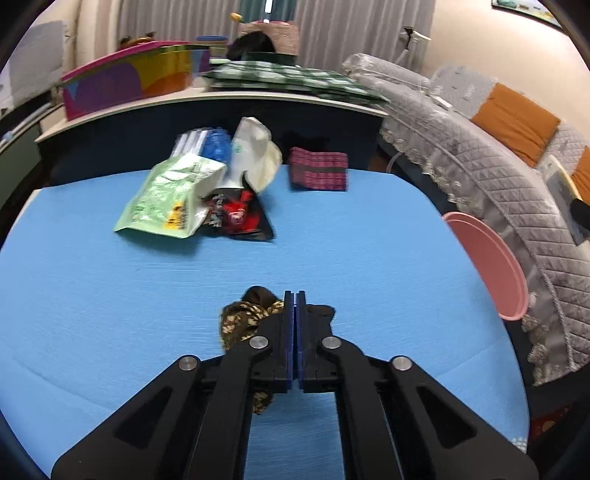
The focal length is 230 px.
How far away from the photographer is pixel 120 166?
0.250 metres

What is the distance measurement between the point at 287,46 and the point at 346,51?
1.471 m

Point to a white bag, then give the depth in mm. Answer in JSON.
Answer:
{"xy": [250, 152], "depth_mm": 240}

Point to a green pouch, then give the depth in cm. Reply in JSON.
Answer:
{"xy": [166, 199], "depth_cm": 18.7}

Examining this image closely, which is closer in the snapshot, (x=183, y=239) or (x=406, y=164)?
(x=183, y=239)

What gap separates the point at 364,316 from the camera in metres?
0.171

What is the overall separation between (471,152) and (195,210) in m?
0.827

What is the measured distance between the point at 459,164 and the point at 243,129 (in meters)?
0.759

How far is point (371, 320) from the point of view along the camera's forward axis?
169mm

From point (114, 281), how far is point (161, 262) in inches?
2.01

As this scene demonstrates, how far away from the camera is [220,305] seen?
0.160 metres

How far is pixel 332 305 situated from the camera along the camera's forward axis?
175 mm

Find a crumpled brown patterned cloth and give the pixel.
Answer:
[240, 321]

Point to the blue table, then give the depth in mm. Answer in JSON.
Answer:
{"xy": [110, 295], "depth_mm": 142}

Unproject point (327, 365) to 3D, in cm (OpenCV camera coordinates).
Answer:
(1.1, 4.3, 6.9)

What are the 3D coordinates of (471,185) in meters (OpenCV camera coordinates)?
(0.592, -0.187, 0.576)

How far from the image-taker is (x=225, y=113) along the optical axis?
0.240m

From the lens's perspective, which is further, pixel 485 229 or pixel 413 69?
pixel 413 69

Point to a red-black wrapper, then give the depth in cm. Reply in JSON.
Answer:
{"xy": [240, 217], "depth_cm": 19.8}

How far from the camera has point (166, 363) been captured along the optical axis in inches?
4.77

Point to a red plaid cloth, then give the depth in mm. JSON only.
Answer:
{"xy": [318, 174], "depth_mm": 274}

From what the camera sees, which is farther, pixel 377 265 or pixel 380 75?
pixel 380 75

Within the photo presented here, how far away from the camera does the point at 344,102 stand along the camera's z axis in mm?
264
